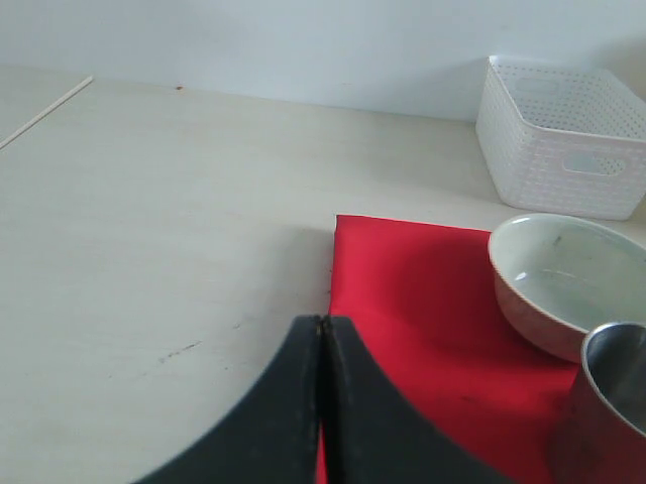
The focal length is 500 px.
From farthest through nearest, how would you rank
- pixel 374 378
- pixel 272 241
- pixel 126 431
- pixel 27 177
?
1. pixel 27 177
2. pixel 272 241
3. pixel 126 431
4. pixel 374 378

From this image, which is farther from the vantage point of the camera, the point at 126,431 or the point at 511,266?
the point at 511,266

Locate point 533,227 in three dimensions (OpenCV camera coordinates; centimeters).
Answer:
(16.2, 0.6, 38.2)

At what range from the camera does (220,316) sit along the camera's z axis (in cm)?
34.6

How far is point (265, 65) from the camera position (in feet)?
2.122

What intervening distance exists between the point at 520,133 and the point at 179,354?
1.159 ft

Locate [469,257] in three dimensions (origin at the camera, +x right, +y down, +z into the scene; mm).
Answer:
(121, 31, 406)

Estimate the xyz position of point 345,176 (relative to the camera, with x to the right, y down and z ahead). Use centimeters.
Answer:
(2.6, -4.5, 52.0)

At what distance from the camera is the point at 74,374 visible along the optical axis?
300mm

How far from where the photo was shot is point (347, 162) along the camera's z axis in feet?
1.788

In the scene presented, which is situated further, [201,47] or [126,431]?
[201,47]

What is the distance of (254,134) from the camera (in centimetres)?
58.6

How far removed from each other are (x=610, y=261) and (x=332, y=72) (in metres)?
0.404

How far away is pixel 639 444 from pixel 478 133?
1.492 feet

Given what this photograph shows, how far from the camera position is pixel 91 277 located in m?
0.368

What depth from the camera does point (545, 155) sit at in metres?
0.453

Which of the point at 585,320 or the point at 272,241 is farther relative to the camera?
the point at 272,241

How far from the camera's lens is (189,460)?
0.062 meters

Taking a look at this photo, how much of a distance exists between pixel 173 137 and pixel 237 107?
0.114 m

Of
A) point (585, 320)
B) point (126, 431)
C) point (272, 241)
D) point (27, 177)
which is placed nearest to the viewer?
point (126, 431)

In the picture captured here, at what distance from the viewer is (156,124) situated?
0.587m

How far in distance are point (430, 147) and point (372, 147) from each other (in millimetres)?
70

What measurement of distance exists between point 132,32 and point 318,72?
0.242 metres
